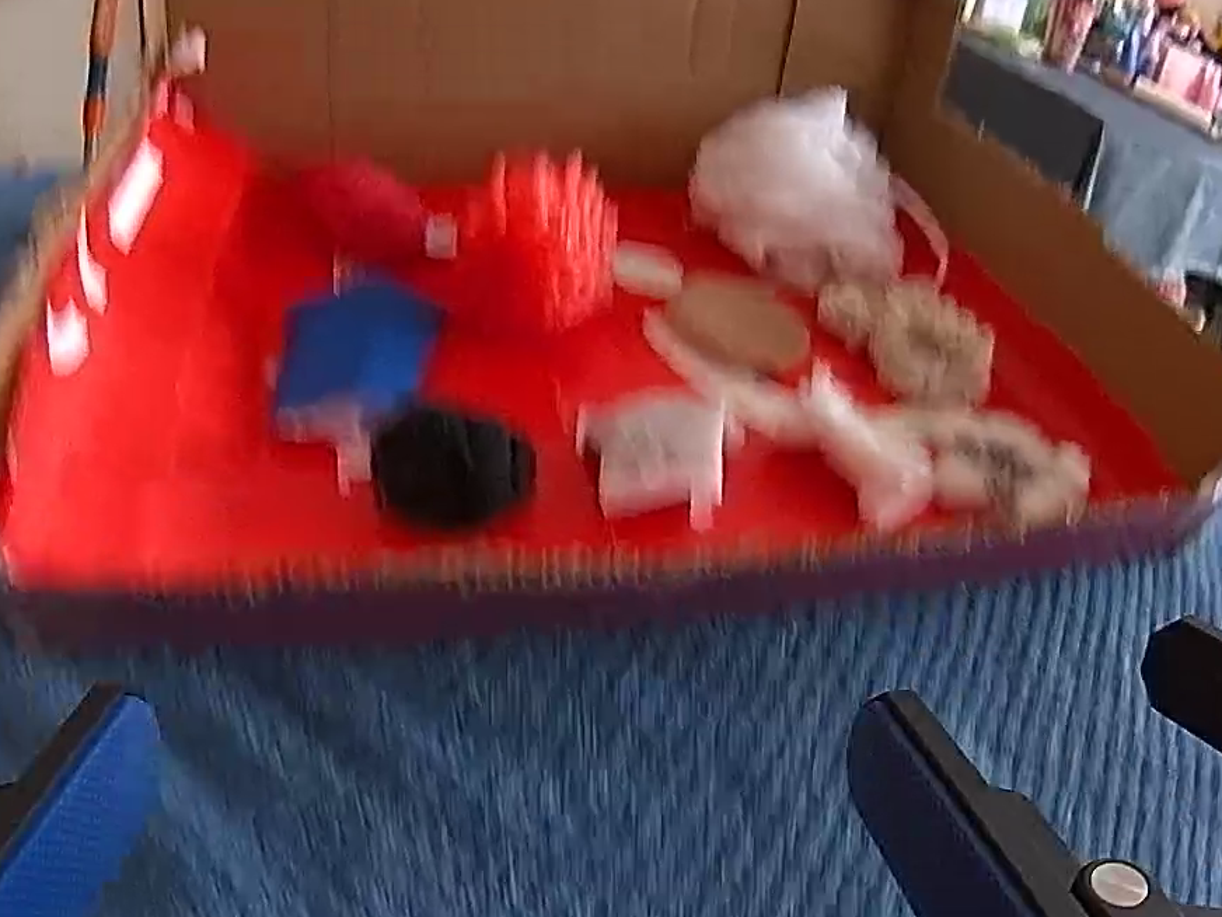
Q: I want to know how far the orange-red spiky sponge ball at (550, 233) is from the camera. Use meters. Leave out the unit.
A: 0.247
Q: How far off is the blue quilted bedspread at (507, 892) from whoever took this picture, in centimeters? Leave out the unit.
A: 15.0
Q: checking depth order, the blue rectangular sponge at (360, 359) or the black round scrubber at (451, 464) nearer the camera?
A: black round scrubber
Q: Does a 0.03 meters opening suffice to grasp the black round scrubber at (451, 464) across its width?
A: no
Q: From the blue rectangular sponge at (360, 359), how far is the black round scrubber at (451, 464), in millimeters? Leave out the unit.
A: 58
